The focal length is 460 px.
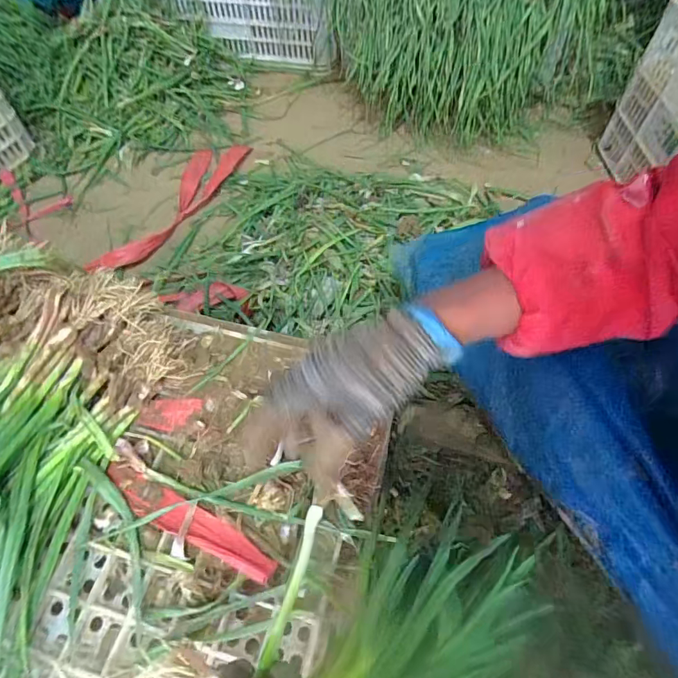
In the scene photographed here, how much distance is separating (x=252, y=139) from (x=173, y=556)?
3.520 ft

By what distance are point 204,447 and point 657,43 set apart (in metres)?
1.199

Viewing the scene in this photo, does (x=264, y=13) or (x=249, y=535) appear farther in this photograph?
(x=264, y=13)

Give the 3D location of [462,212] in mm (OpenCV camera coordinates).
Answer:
(256, -262, 942)

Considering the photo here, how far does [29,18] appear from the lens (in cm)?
127.1

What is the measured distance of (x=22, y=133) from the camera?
1136mm

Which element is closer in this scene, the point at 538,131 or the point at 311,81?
the point at 538,131

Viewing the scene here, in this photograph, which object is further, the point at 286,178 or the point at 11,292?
the point at 286,178

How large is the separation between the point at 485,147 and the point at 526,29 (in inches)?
10.19

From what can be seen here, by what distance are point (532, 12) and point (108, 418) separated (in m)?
1.190

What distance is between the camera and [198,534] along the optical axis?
1.379ft

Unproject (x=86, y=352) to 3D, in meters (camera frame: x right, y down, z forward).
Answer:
(-0.264, 0.014, 0.475)

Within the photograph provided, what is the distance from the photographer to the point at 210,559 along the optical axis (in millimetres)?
417

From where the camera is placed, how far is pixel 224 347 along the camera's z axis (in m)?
0.525

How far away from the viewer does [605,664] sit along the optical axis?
628mm

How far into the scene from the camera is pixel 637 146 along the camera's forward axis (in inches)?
41.36

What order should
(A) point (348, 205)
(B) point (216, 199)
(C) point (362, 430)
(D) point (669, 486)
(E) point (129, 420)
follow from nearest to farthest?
(C) point (362, 430), (D) point (669, 486), (E) point (129, 420), (A) point (348, 205), (B) point (216, 199)

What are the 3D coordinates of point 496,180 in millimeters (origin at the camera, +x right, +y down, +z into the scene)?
(393, -396, 1134)

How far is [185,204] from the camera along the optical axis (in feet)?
3.548

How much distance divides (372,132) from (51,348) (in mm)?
1013

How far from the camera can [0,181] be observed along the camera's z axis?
1.142m

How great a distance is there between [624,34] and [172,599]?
172.4 centimetres

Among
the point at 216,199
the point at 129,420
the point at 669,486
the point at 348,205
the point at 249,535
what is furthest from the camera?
the point at 216,199
